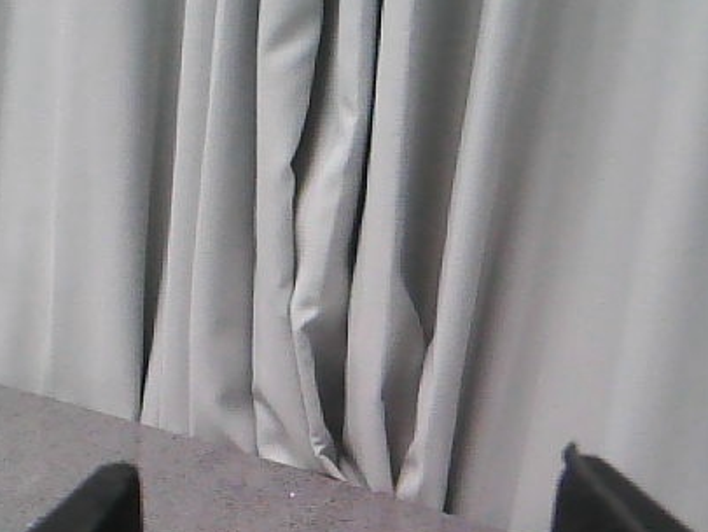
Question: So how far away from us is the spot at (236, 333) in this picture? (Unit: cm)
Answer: 73.2 cm

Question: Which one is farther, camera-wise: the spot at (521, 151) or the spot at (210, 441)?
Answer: the spot at (210, 441)

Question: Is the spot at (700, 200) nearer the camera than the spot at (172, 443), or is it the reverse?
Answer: the spot at (700, 200)

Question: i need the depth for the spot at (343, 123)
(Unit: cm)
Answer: 65.5 cm

